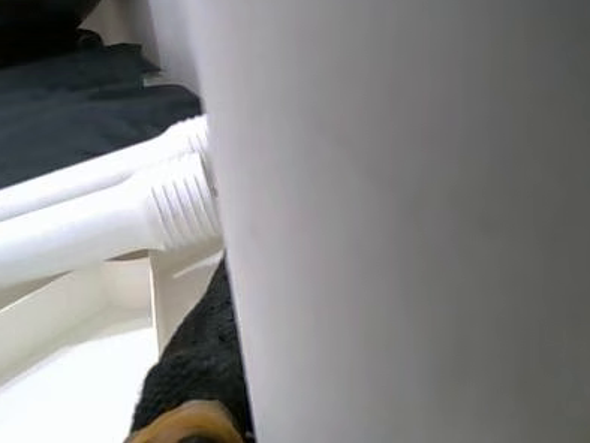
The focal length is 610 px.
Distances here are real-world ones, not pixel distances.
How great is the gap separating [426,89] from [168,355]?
0.048 m

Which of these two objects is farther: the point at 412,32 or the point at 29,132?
the point at 29,132

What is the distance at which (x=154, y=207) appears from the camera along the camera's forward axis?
30.2 centimetres

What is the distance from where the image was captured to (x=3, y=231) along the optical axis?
0.316m

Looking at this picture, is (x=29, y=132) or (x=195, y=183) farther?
(x=29, y=132)

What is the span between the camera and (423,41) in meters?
0.042

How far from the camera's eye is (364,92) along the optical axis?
45 millimetres

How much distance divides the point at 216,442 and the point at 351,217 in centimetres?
3.3

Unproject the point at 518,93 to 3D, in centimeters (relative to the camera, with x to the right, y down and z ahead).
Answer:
(1.6, -0.9, 4.1)

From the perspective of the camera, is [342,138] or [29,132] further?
[29,132]

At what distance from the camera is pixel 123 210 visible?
30.4 cm

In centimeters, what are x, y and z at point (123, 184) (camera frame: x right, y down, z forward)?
(-8.8, -2.0, 32.4)

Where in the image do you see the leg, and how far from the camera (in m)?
(482, 171), 0.045 m

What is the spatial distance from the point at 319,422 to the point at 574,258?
0.102 feet

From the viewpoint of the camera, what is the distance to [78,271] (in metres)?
0.298

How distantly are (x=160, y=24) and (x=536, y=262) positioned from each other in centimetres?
76.7

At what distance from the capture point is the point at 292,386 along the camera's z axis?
63 millimetres

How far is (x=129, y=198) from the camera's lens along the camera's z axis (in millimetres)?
310
